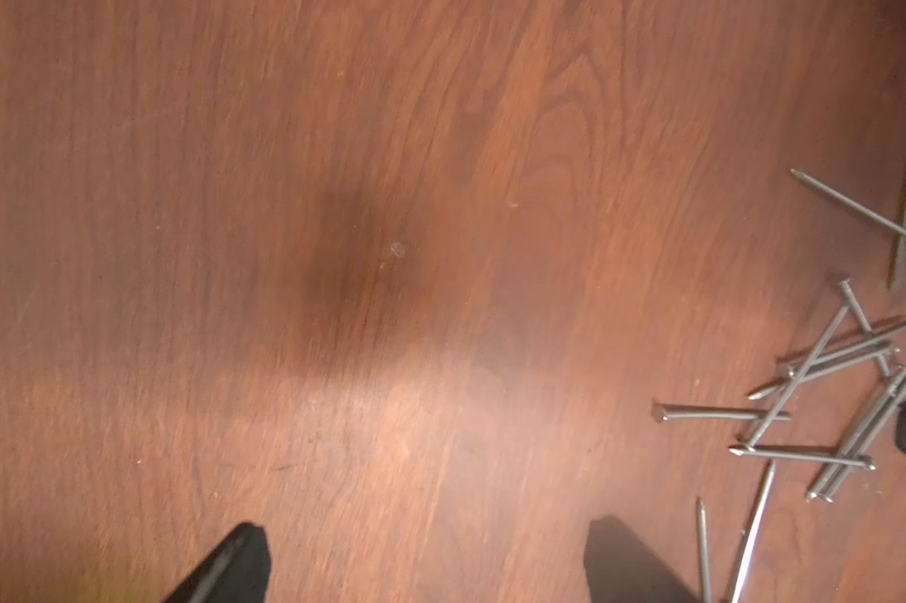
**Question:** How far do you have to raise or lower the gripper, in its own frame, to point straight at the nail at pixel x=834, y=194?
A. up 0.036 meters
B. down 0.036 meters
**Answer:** A. up 0.036 meters

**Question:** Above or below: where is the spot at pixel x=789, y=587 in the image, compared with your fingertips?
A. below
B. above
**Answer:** A. below

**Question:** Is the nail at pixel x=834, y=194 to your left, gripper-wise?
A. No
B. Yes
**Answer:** A. No

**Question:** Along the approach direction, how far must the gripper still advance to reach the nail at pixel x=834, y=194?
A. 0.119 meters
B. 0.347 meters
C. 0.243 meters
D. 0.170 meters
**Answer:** A. 0.119 meters

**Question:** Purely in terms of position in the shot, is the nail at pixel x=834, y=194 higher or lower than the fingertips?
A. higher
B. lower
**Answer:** A. higher

